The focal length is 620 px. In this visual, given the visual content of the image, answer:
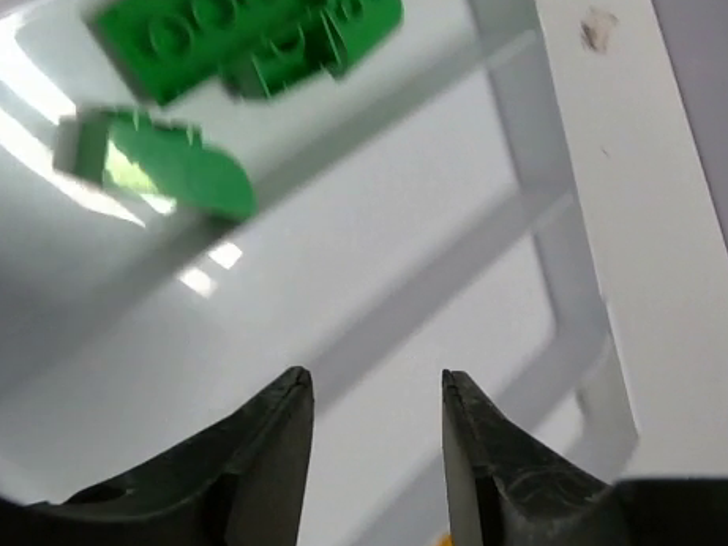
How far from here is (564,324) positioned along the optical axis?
0.363 m

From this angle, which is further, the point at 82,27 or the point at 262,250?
the point at 262,250

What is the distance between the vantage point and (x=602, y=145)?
1.197 feet

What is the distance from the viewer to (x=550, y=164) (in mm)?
300

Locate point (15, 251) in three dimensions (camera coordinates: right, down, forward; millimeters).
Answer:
(-105, -6, 192)

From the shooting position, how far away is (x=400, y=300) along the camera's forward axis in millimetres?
290

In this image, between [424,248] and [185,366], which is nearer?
[185,366]

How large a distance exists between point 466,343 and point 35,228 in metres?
0.208

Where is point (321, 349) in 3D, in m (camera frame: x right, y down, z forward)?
(-0.018, 0.033, 0.269)

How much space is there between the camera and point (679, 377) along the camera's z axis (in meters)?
0.505

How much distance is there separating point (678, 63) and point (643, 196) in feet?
0.277

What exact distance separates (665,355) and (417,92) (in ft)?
1.127

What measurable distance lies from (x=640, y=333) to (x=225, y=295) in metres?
0.331

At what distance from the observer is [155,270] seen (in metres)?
0.211

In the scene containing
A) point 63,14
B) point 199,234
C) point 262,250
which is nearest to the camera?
point 63,14

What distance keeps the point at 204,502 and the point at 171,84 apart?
15.7 centimetres

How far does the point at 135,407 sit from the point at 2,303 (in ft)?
0.190

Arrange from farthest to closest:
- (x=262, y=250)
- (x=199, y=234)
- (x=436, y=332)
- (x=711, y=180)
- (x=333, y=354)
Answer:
1. (x=711, y=180)
2. (x=436, y=332)
3. (x=333, y=354)
4. (x=262, y=250)
5. (x=199, y=234)

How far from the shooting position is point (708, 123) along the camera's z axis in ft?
1.351

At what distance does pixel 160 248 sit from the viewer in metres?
0.216

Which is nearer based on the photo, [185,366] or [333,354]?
[185,366]

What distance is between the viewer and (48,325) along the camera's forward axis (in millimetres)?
201

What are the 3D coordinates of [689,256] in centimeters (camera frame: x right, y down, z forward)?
(25.1, -1.3, 46.4)
